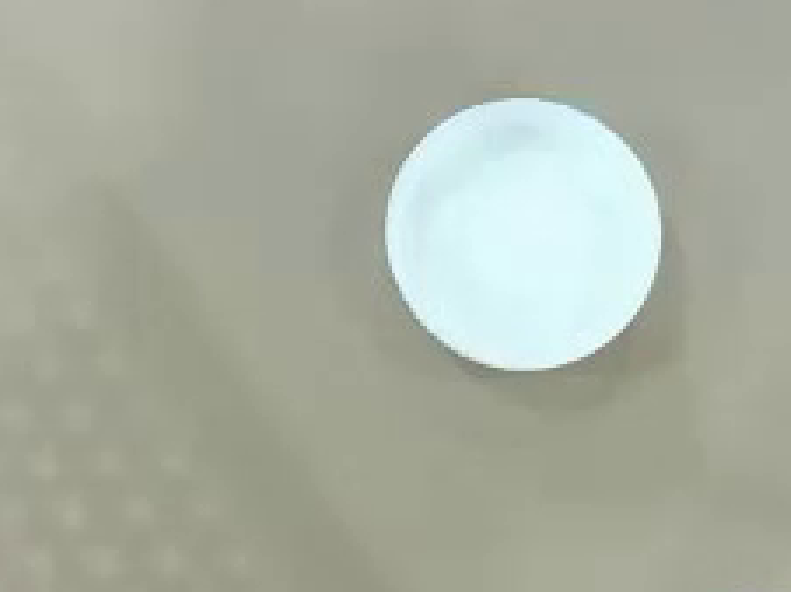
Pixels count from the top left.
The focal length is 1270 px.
Edge to edge, the small white round disc spans five centimetres.
The small white round disc is at a depth of twenty-five centimetres.
